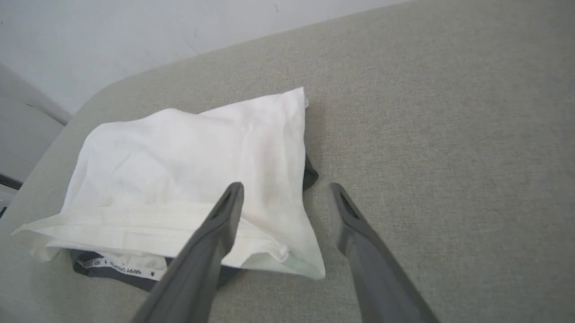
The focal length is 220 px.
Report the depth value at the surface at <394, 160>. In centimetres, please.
18.9 cm.
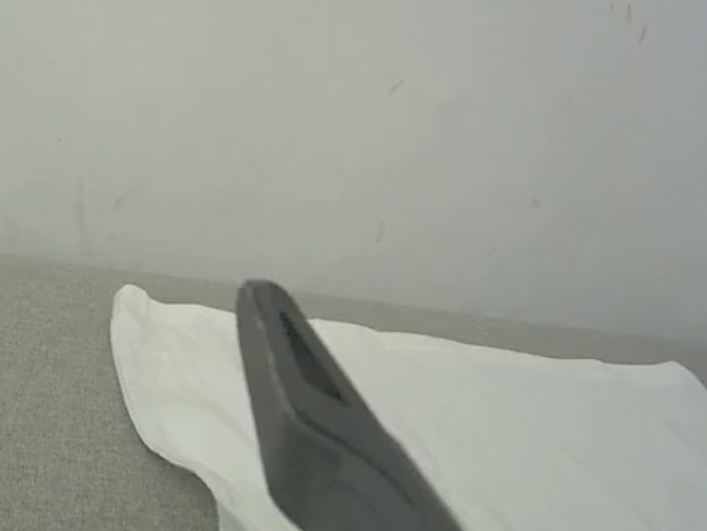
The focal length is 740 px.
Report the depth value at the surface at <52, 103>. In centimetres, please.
55.2 cm.
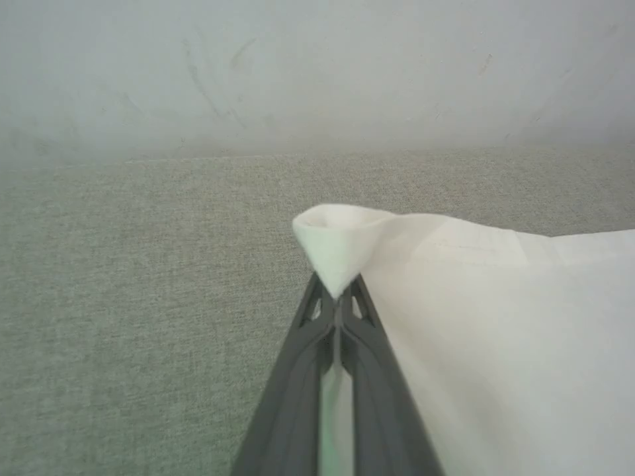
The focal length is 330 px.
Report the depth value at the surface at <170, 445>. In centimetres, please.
12.7 cm.
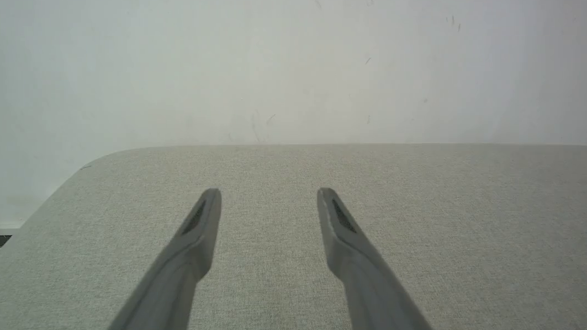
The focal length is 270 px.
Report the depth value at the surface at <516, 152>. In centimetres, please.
46.0 cm.
